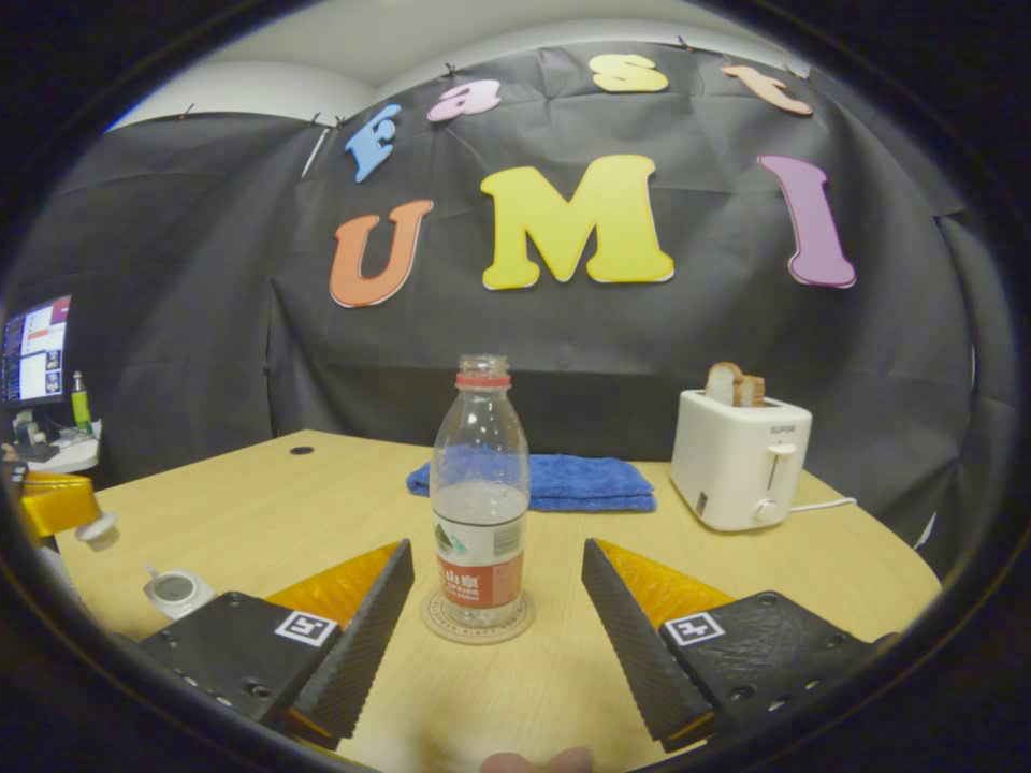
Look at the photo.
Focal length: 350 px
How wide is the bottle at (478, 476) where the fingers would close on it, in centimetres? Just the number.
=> 5.6
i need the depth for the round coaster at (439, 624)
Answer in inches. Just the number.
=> 8.1
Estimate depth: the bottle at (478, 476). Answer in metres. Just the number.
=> 0.180
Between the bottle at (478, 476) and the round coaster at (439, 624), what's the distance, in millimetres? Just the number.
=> 157
